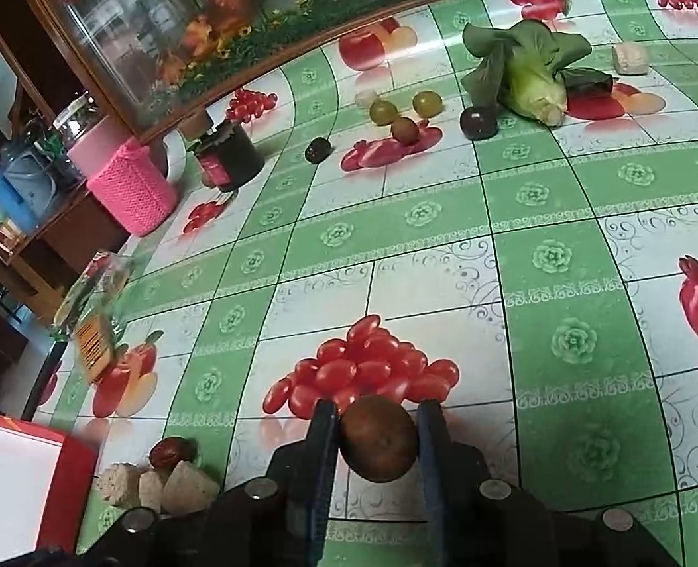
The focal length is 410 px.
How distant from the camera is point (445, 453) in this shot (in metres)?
0.088

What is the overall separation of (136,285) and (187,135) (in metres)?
0.157

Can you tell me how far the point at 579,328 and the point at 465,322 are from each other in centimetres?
5.1

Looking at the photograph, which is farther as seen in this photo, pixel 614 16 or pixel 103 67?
pixel 103 67

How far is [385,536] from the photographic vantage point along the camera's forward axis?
0.425 ft

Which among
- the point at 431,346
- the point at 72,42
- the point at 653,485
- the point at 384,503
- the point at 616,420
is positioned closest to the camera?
the point at 653,485

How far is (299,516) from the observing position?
0.070m

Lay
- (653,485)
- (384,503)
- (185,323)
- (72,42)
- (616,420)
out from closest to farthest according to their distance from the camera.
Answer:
(653,485) < (616,420) < (384,503) < (185,323) < (72,42)

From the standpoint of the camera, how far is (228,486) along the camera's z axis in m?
0.172

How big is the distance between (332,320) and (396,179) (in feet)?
0.400

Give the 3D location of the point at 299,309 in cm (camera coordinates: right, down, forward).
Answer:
(-2.8, 1.5, 23.2)

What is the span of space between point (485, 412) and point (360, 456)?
63 millimetres

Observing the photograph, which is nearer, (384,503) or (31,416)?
(384,503)

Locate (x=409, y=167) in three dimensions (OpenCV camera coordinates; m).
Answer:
(0.043, -0.084, 0.286)

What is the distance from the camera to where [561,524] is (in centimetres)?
6.3

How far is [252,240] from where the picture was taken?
1.020 ft

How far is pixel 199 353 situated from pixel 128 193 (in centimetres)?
26.7

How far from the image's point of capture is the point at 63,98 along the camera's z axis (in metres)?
1.151

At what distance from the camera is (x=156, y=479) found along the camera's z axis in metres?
0.171

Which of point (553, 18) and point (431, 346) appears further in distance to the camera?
point (553, 18)

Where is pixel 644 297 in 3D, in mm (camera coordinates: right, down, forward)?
(128, 4, 143)

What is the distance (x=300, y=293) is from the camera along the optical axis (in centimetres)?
24.3

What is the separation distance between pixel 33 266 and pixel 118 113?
1.037 m
